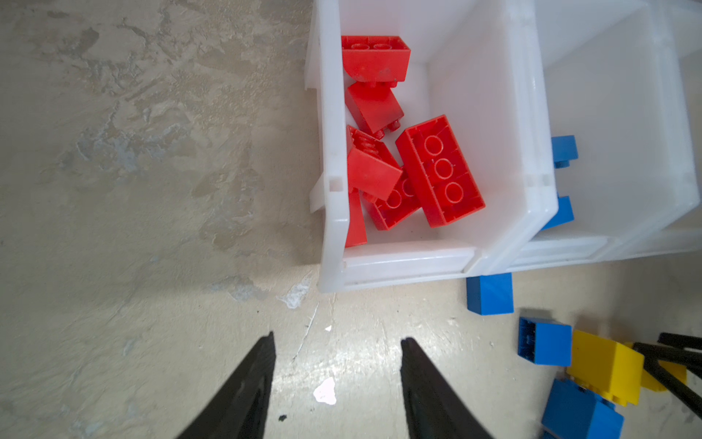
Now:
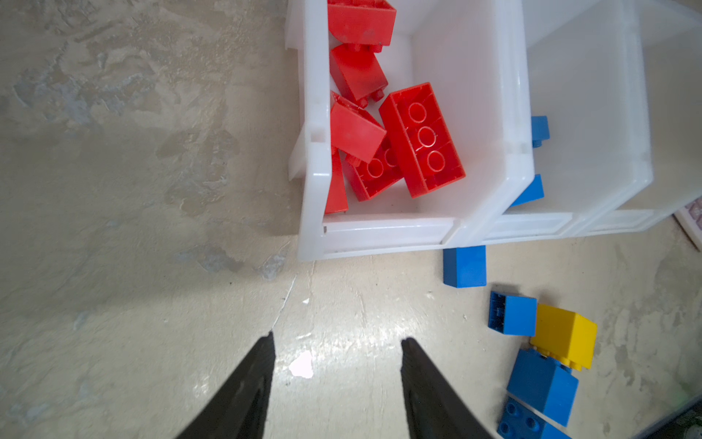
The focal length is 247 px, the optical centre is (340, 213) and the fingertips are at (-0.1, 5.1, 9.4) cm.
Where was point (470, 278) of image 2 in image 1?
[496, 306]
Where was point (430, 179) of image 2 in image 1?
[448, 210]
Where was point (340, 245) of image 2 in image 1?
[360, 277]
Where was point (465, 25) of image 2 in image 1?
[480, 58]
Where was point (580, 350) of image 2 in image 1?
[623, 384]
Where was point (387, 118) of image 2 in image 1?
[403, 151]
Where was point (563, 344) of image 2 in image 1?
[604, 375]
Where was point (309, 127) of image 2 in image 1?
[328, 177]
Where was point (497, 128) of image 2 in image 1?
[515, 162]
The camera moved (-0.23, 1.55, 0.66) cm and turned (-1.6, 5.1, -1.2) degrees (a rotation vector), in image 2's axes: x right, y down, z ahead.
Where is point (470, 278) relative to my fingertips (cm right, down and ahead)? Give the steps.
Match in image 1: (496, 306)
Lens distortion: small, but non-square pixels can throw off triangulation
Depth ≈ 20.5 cm
Right of the camera ≈ 10.9 cm
Down from the camera ≈ 5.1 cm
Offset = (right, down, depth) - fingertips = (10.9, 5.1, 20.5) - (-0.1, 5.1, 9.4) = (11.0, 0.0, 11.1) cm
Between the fingers? no
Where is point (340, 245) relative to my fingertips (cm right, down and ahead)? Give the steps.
Match in image 1: (360, 277)
Lens distortion: small, but non-square pixels can throw off triangulation
Depth ≈ 15.1 cm
Right of the camera ≈ 0.0 cm
Down from the camera ≈ 1.8 cm
Offset = (right, down, depth) - fingertips = (0.0, 1.8, 15.1) - (-0.1, 5.1, 9.4) = (0.1, -3.3, 5.7) cm
Between the fingers? no
